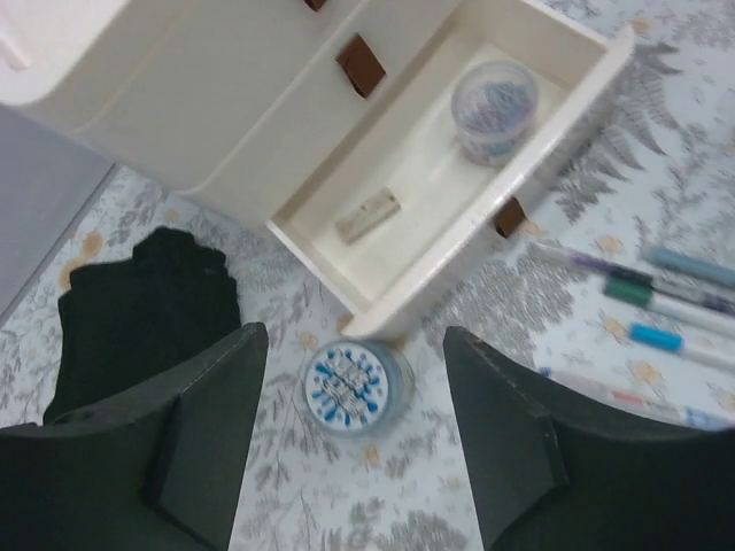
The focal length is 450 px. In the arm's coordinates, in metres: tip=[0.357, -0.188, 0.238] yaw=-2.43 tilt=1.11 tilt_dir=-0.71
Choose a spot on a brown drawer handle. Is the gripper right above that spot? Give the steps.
Brown drawer handle: pixel (358, 62)
Going straight down, the gripper lands at: (438, 357)
Gap right in the picture ≈ -0.026 m
Gap up in the picture ≈ 0.173 m
Picture right, in the arm's axes = (cos(yaw), sin(yaw)) = (cos(-2.43), sin(-2.43)) = (-0.757, -0.653)
Picture up, in the arm's axes = (-sin(yaw), cos(yaw)) = (0.653, -0.757)
Move = gap right × picture right + gap up × picture up = -0.026 × (-0.757, -0.653) + 0.173 × (0.653, -0.757) = (0.133, -0.114) m
New position = tip + move = (0.357, -0.188) + (0.133, -0.114) = (0.490, -0.302) m
Distance to move = √(0.133² + (-0.114)²) = 0.175 m
Lined up (within 0.02 m)? 0.175 ≥ 0.02, so no
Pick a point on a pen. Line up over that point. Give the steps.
Pen: pixel (636, 295)
Going straight down, the gripper lands at: (438, 357)
Gap right in the picture ≈ 0.142 m
Gap up in the picture ≈ 0.042 m
Picture right, in the arm's axes = (cos(yaw), sin(yaw)) = (cos(-2.43), sin(-2.43)) = (-0.757, -0.653)
Picture up, in the arm's axes = (-sin(yaw), cos(yaw)) = (0.653, -0.757)
Move = gap right × picture right + gap up × picture up = 0.142 × (-0.757, -0.653) + 0.042 × (0.653, -0.757) = (-0.080, -0.125) m
New position = tip + move = (0.357, -0.188) + (-0.080, -0.125) = (0.277, -0.313) m
Distance to move = √((-0.080)² + (-0.125)²) = 0.148 m
Lined up to begin with (within 0.02 m)? 0.148 ≥ 0.02, so no
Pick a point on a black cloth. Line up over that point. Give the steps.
Black cloth: pixel (141, 315)
Going straight down, the gripper lands at: (438, 357)
Gap right in the picture ≈ -0.273 m
Gap up in the picture ≈ 0.040 m
Picture right, in the arm's axes = (cos(yaw), sin(yaw)) = (cos(-2.43), sin(-2.43)) = (-0.757, -0.653)
Picture up, in the arm's axes = (-sin(yaw), cos(yaw)) = (0.653, -0.757)
Move = gap right × picture right + gap up × picture up = -0.273 × (-0.757, -0.653) + 0.040 × (0.653, -0.757) = (0.233, 0.148) m
New position = tip + move = (0.357, -0.188) + (0.233, 0.148) = (0.590, -0.040) m
Distance to move = √(0.233² + 0.148²) = 0.276 m
Lined up to begin with (within 0.02 m)? 0.276 ≥ 0.02, so no
